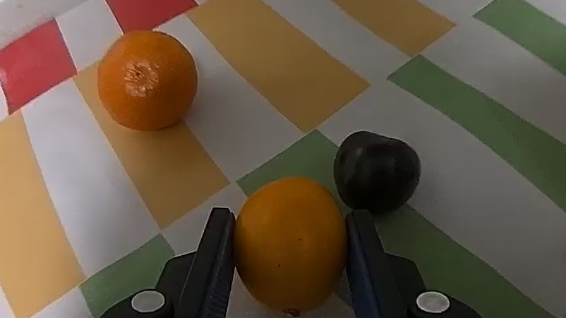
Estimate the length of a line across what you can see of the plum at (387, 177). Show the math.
True span ≈ 2.8 cm
Edges: (334, 163), (417, 186)
Apparent span = √((417 − 334)² + (186 − 163)²) = 86 px
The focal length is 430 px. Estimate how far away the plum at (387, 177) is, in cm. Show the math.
Distance from the camera = focal length × true span ÷ apparent span = 430 × 2.8 ÷ 86 = 14.0 cm
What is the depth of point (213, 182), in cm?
15.6
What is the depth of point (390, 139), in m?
0.137
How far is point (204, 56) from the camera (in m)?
0.203
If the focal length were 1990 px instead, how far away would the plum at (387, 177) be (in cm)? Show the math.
Distance from the camera = focal length × true span ÷ apparent span = 1990 × 2.8 ÷ 86 = 64.8 cm
